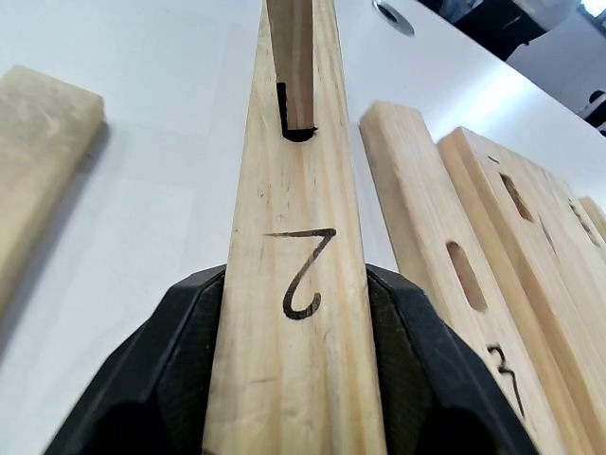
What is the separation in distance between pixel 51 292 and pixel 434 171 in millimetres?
172

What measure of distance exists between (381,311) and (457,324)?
57 mm

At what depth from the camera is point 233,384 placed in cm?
6.7

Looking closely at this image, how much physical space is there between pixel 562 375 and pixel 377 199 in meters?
0.112

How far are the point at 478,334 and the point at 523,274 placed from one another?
5.1 cm

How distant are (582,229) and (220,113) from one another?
0.243m

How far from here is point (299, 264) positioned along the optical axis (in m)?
0.081

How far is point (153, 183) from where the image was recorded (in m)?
0.108

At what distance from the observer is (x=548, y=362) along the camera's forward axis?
12.3cm

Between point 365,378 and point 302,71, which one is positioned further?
point 302,71

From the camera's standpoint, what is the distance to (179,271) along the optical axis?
3.84 inches

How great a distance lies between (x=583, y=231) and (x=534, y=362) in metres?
0.131

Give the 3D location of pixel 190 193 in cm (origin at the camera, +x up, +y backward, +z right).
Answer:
(2.1, -11.2, -4.4)

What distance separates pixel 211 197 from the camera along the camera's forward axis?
11.5 cm

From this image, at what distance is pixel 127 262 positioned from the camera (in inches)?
3.63

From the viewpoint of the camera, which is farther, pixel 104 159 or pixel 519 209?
pixel 519 209

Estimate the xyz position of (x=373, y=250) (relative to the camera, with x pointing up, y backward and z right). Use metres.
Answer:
(-0.001, -0.135, 0.033)

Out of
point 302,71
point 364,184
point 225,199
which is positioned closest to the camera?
point 302,71

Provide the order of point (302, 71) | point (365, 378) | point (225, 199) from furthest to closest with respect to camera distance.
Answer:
point (225, 199) → point (302, 71) → point (365, 378)

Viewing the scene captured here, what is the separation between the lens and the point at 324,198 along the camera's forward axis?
0.091 m

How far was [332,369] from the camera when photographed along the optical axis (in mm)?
68

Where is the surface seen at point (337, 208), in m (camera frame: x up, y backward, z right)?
(0.013, -0.090, 0.011)

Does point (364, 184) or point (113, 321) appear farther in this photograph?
point (364, 184)
